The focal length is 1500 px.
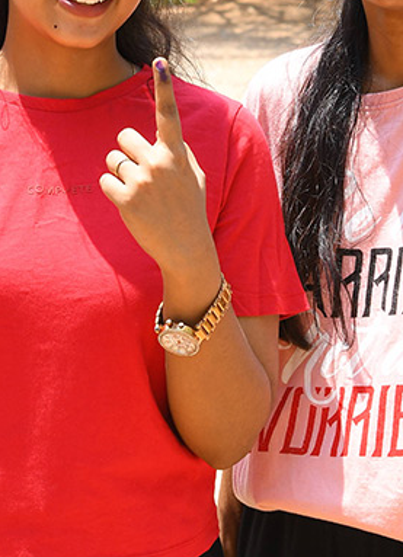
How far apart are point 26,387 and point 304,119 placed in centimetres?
62

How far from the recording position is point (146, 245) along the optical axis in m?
1.64

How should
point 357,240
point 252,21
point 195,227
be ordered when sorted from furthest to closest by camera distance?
point 252,21
point 357,240
point 195,227

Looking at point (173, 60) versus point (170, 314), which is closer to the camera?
point (170, 314)

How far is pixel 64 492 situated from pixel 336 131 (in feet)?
2.11

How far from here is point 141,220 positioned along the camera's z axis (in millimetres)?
1630

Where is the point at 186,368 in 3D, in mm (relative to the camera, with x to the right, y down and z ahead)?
(-16, 102, 1700)

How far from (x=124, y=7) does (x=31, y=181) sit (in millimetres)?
250

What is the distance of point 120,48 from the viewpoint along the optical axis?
2013mm

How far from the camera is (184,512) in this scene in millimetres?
1783

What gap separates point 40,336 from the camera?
168cm

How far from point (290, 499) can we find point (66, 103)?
59 cm

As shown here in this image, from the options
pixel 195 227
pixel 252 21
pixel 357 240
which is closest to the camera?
pixel 195 227

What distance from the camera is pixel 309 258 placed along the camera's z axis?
2.01 m

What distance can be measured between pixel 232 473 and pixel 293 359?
0.75ft

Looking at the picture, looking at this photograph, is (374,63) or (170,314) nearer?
(170,314)

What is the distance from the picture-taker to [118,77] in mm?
1909

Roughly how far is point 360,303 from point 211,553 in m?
0.38

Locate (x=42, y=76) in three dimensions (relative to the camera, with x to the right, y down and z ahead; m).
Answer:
(-0.20, -0.25, 1.86)

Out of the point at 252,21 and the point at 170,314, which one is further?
the point at 252,21

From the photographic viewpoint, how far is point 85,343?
1693 mm

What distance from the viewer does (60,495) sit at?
5.57ft

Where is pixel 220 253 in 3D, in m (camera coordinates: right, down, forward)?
(0.02, -0.03, 1.80)
